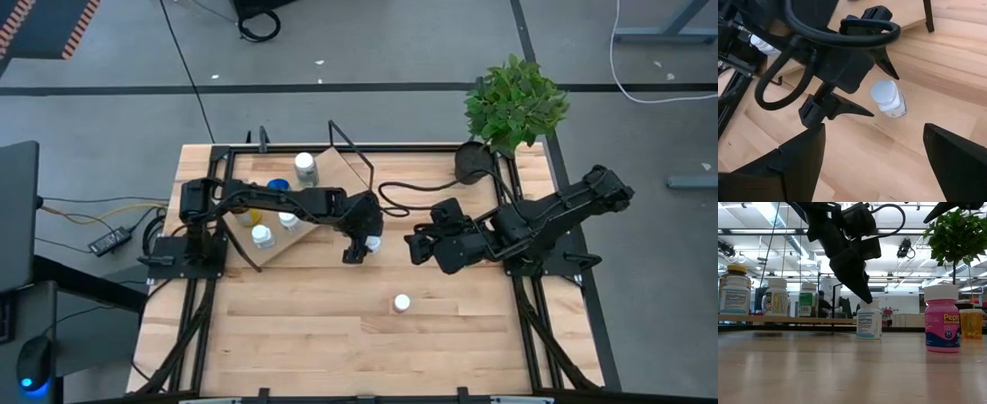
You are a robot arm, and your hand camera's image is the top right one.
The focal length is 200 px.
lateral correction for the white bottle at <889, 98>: Right.
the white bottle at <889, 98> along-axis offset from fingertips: 7.2in.
